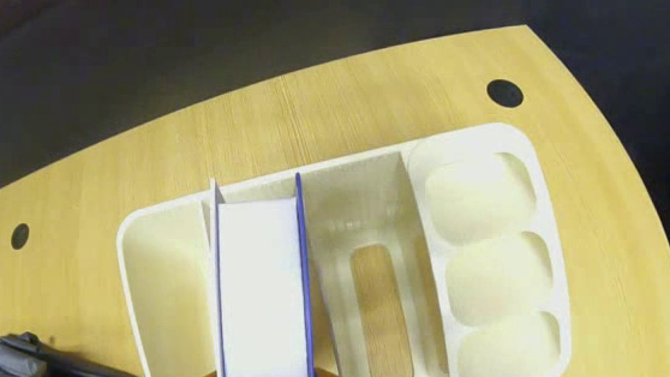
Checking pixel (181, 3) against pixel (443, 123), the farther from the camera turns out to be pixel (443, 123).
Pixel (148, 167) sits 0.558 m from the camera.
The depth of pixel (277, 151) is 0.533 m.
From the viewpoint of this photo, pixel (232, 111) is 0.581 m away.
